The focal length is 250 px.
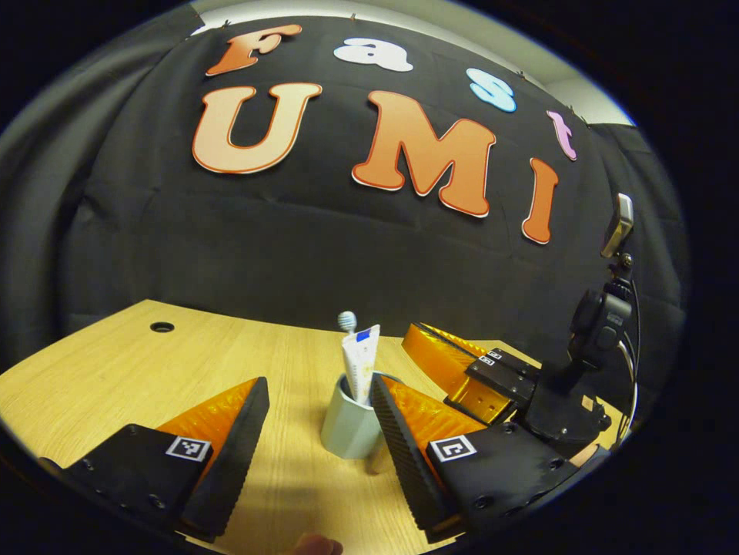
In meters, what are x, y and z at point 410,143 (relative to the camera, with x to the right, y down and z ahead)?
(0.121, -0.377, 0.533)

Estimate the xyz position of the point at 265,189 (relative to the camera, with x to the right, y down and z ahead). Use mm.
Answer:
(-229, -233, 493)

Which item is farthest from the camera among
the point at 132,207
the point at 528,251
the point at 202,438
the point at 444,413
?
the point at 528,251

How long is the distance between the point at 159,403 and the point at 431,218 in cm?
68.1

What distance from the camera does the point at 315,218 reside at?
21.05 inches

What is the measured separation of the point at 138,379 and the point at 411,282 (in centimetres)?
61.9

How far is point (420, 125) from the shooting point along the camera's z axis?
20.64 inches

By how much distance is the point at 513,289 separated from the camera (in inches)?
27.01

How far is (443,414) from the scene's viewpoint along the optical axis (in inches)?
3.80

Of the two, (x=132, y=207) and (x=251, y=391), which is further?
(x=132, y=207)

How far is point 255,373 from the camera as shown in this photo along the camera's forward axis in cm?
34.7

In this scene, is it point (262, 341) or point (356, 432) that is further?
point (262, 341)

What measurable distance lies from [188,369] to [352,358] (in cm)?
29.6

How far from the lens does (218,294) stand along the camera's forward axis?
52.7cm

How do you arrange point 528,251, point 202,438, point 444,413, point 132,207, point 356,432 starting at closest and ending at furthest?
point 202,438 → point 444,413 → point 356,432 → point 132,207 → point 528,251

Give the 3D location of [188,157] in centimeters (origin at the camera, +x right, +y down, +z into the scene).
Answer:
(-42.9, -35.3, 42.3)

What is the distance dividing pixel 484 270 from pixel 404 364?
0.39m

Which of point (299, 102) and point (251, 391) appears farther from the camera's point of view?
point (299, 102)

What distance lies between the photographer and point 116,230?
0.40m

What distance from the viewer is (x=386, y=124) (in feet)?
1.67

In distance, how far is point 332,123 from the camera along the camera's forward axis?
484 millimetres

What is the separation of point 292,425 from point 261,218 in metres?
0.48

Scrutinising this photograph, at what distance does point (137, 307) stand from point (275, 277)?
400 mm
